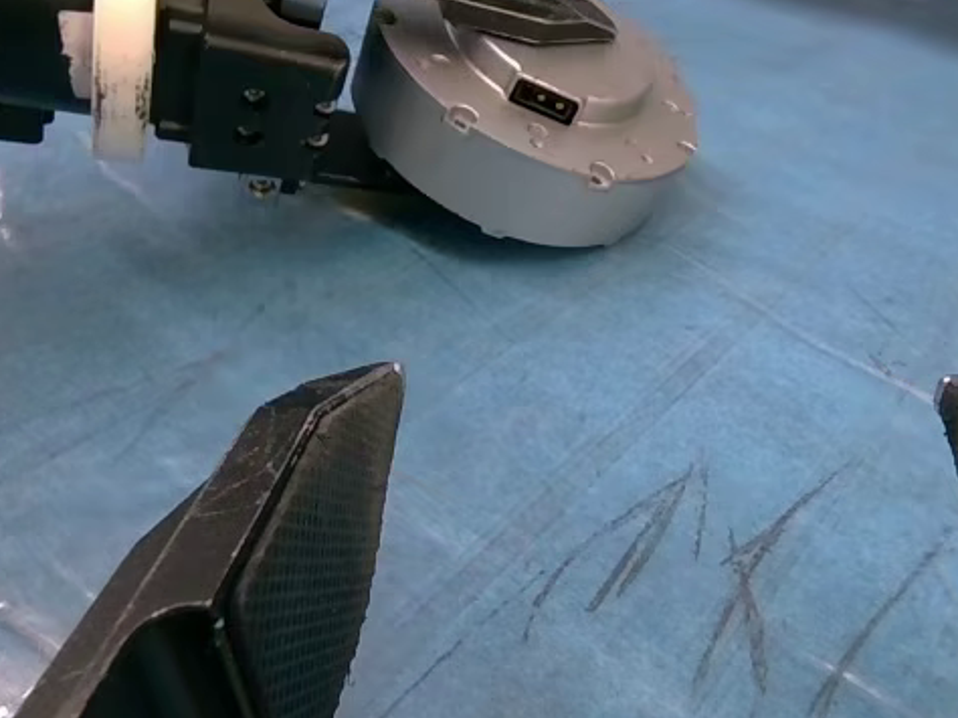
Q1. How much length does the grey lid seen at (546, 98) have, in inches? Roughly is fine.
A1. 4 in, roughly.

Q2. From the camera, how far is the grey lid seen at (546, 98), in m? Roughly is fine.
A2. Approximately 0.19 m.

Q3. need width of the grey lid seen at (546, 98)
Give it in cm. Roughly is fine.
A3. It measures about 5 cm.

